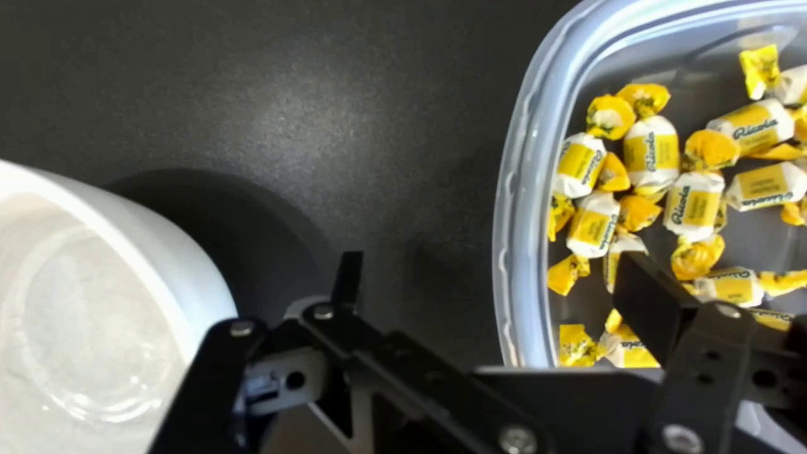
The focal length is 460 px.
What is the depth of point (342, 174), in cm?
20.4
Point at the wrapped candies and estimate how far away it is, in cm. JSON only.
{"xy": [652, 151], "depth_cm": 18.6}
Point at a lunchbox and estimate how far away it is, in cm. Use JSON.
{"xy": [520, 207], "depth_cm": 16.5}
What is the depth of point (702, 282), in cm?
19.6
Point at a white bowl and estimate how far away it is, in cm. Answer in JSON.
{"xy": [183, 262], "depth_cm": 15.2}
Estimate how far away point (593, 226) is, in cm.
19.0
